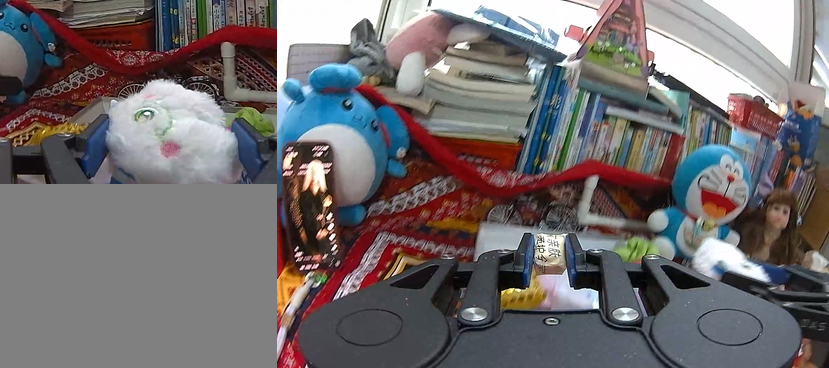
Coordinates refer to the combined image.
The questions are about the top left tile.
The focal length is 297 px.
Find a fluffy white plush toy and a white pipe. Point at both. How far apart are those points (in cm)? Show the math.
Fluffy white plush toy: pixel (172, 138), depth: about 11.7 cm
White pipe: pixel (231, 75), depth: about 50.7 cm
Gap in the image plane: about 10.3 cm
Depth gap = 50.7 - 11.7 = 39.0 cm
Total distance = sqrt(gap in the image plane^2 + depth gap^2) = sqrt(10.3^2 + 39.0^2) = 40.3 cm
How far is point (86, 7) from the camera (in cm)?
57.2
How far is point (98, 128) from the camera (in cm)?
12.0
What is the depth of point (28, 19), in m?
0.567
